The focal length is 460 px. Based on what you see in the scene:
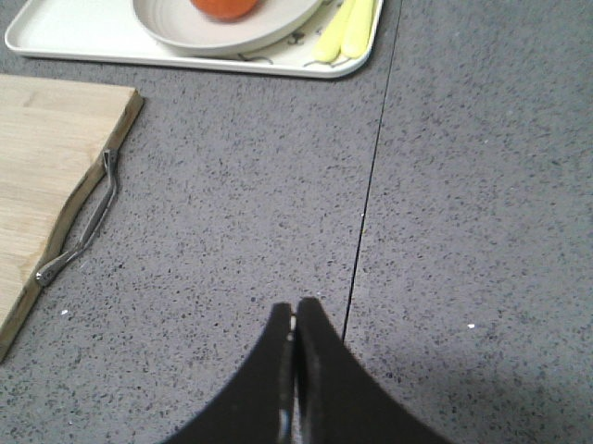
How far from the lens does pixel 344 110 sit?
37.7 centimetres

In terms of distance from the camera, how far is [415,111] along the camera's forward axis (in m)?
0.365

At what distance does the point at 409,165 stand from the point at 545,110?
11.2 centimetres

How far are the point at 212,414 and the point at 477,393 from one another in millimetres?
233

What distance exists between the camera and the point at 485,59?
0.381 m

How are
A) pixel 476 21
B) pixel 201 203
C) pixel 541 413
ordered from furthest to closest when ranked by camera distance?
pixel 476 21
pixel 201 203
pixel 541 413

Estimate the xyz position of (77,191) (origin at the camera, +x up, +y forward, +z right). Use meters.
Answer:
(0.016, 0.357, -0.168)

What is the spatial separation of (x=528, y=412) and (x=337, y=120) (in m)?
0.238

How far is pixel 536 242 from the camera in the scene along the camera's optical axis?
29.6 centimetres

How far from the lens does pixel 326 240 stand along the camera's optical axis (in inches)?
12.56

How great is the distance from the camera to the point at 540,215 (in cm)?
30.5

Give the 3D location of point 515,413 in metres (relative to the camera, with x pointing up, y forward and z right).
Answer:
(-0.110, 0.249, 0.120)

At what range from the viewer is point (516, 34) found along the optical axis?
0.389 metres

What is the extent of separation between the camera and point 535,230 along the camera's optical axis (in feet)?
0.984

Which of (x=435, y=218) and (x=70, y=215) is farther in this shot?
(x=70, y=215)

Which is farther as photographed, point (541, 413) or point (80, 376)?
point (80, 376)

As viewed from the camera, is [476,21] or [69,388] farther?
[476,21]

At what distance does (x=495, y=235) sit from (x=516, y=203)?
29 mm

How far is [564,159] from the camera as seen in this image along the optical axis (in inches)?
12.72

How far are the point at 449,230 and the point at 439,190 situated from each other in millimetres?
33

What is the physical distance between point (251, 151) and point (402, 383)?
205 mm

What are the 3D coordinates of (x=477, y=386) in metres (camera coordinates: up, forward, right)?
(-0.099, 0.259, 0.103)

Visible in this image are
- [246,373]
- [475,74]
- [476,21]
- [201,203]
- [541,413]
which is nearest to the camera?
[246,373]
